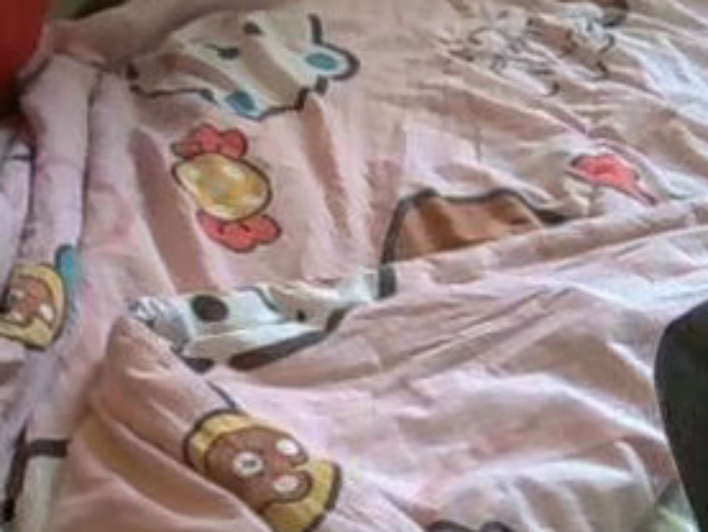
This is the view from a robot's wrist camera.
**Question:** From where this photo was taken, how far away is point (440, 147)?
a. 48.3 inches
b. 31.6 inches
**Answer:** b.

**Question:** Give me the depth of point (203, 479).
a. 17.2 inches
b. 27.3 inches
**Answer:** a.

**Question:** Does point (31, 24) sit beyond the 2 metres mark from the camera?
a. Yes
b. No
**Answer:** b.

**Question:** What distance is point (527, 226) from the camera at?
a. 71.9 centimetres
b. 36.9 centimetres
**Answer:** a.

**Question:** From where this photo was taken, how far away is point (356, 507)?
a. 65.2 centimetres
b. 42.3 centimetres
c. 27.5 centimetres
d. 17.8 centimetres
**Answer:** b.

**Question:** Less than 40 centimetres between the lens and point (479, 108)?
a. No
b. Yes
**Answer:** a.

